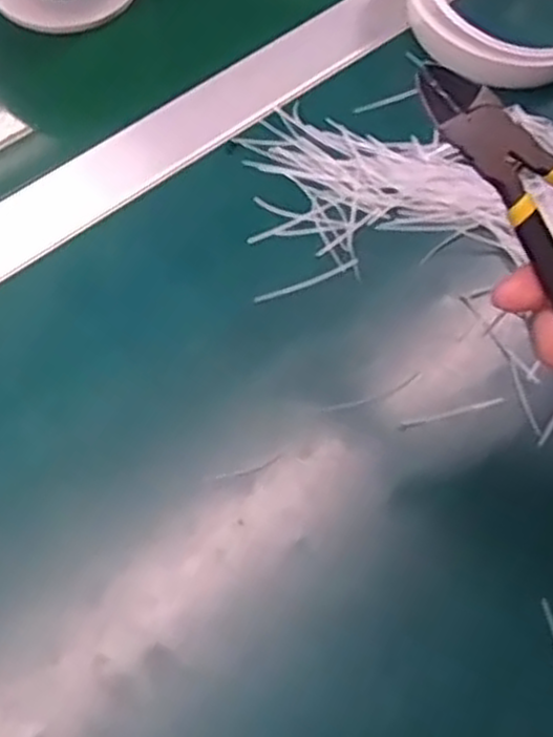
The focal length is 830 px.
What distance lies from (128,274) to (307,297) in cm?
8.8

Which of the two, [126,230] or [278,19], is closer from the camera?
[126,230]

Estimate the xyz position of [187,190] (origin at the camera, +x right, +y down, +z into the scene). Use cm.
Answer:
(-4.5, -9.1, 41.5)

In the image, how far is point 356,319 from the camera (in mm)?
406

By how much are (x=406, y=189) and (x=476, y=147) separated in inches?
6.14

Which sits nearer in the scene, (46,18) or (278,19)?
(46,18)

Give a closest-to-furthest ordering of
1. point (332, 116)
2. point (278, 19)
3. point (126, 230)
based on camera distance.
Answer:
point (126, 230)
point (332, 116)
point (278, 19)

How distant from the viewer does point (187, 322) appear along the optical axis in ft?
1.302

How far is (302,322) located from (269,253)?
0.039 m

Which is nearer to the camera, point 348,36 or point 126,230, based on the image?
point 126,230

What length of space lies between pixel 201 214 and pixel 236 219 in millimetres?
18

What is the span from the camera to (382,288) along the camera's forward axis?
0.411 m

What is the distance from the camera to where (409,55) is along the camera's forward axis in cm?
47.3

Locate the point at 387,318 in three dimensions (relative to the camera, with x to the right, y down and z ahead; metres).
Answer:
(0.053, -0.025, 0.407)

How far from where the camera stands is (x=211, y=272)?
1.323ft

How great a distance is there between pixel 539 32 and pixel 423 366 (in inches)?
10.97

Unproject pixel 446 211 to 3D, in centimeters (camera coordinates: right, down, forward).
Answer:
(8.6, -8.1, 42.8)

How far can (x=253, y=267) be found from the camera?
40.9 centimetres

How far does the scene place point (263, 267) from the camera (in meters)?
0.409

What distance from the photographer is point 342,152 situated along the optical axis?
0.439m

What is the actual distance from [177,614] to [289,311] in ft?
0.477

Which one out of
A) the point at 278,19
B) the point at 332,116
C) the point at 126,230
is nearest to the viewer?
the point at 126,230

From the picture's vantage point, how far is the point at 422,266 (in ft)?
1.377
